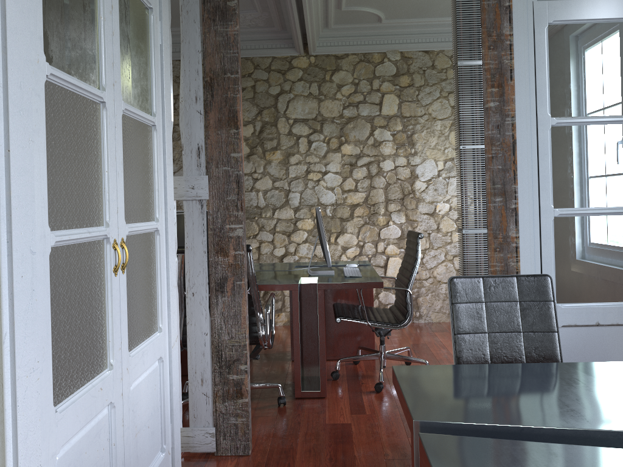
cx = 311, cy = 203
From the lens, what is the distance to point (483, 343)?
2.18 meters

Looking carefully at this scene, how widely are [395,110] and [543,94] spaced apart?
9.92 ft

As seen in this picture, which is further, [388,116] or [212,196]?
[388,116]

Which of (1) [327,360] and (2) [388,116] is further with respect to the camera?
(2) [388,116]

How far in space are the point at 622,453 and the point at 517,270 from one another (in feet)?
4.56

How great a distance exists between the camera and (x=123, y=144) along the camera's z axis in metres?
1.89

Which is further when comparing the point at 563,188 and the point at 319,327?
the point at 319,327

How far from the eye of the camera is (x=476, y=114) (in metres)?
2.53

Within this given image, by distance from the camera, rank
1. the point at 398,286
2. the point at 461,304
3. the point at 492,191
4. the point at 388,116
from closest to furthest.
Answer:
the point at 461,304
the point at 492,191
the point at 398,286
the point at 388,116

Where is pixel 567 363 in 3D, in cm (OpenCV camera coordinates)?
(88, 55, 186)

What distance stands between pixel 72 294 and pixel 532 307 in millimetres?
1732

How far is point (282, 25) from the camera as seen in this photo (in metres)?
5.28

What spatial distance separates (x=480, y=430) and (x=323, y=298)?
6.83 ft

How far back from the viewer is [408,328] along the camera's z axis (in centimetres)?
526

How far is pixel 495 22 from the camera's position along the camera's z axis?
2.54 meters

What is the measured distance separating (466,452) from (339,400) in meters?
2.27

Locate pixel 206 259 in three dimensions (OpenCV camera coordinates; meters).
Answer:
(-0.52, 0.28, 2.69)

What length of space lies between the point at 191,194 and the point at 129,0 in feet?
3.23

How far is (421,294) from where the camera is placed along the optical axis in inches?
217

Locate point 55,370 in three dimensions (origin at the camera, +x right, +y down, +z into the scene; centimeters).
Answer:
(-66, 43, 138)

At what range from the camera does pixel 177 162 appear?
5581mm

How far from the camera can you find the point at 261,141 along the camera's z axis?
5561 millimetres

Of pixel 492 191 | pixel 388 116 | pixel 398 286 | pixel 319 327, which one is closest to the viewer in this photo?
pixel 492 191
